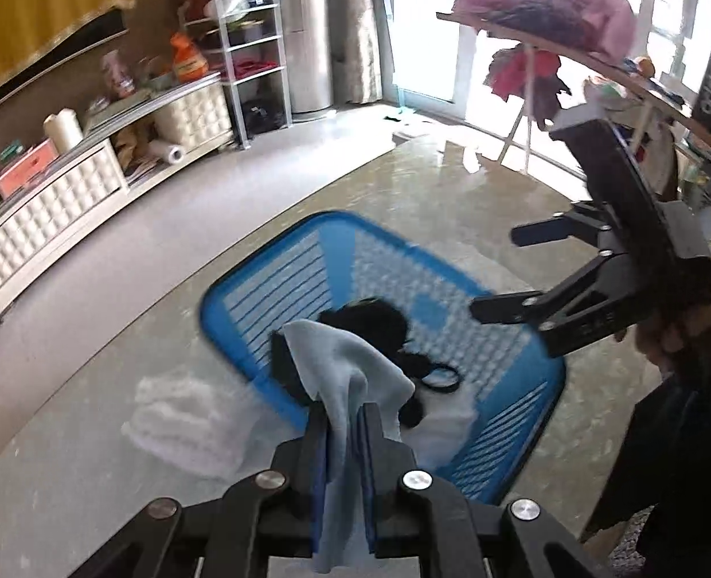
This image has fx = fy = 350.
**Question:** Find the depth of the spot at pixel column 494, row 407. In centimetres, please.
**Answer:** 32.6 centimetres, roughly.

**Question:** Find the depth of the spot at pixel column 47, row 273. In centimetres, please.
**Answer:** 106.4 centimetres, roughly.

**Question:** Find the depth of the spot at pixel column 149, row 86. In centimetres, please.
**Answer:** 113.2 centimetres, roughly.

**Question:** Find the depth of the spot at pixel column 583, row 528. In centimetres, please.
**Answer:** 24.7 centimetres, roughly.

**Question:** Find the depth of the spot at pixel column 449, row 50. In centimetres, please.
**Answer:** 154.0 centimetres, roughly.

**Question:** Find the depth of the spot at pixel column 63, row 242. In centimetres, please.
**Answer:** 106.9 centimetres, roughly.

